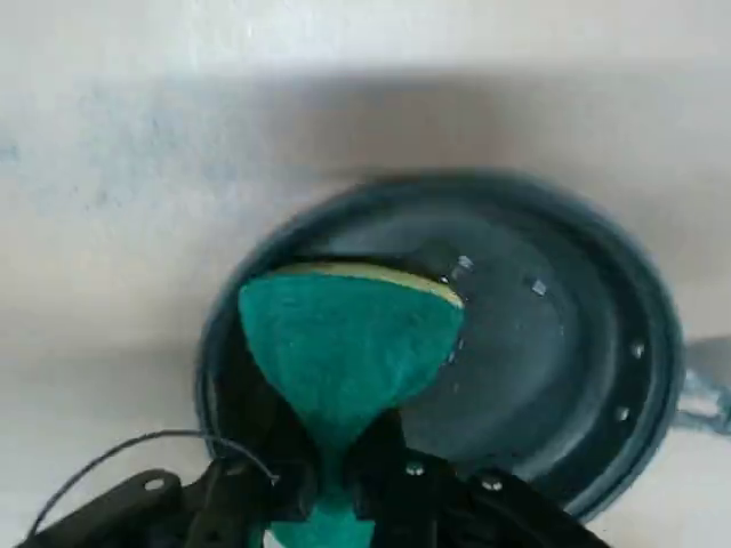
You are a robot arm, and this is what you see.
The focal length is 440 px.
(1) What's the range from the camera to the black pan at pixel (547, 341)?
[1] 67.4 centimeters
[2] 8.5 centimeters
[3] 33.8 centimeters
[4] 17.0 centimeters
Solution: [4]
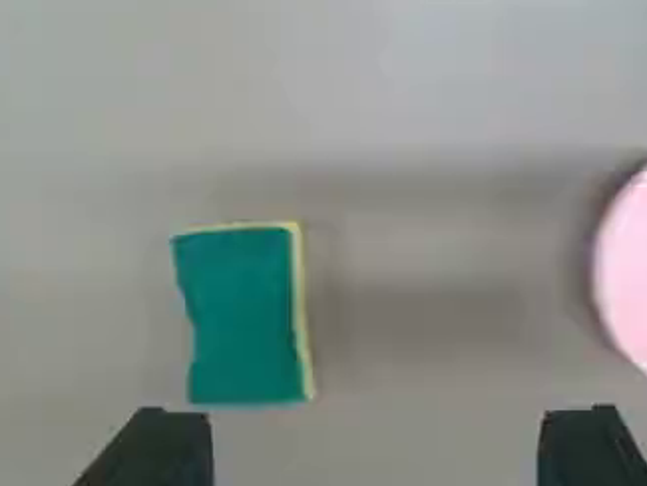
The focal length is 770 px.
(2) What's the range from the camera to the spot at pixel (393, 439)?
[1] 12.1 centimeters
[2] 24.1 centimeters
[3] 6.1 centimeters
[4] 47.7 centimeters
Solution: [4]
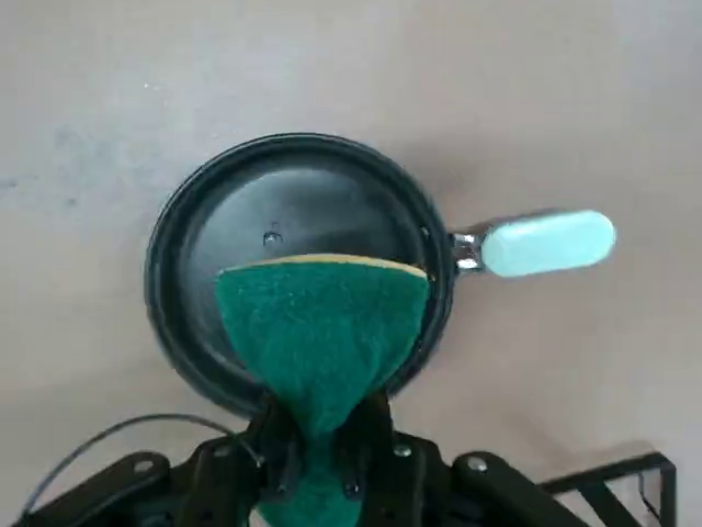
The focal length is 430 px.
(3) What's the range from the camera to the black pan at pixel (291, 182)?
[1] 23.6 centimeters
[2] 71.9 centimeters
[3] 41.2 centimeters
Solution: [1]
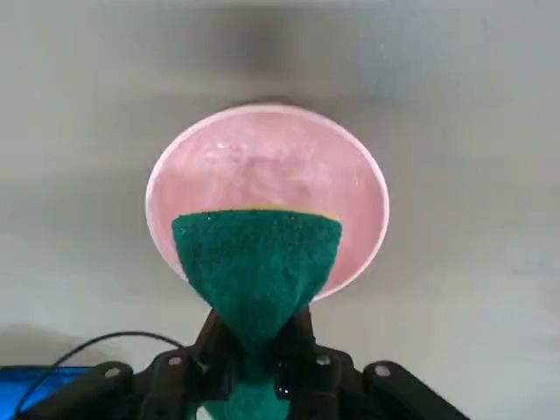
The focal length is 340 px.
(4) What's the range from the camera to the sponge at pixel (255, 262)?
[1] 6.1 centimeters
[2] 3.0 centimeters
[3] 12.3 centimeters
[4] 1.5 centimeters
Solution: [3]
